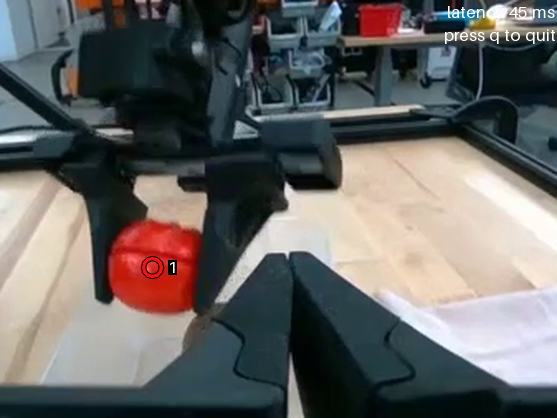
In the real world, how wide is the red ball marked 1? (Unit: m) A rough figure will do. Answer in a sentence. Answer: The width across the red ball marked 1 works out to 0.04 metres.
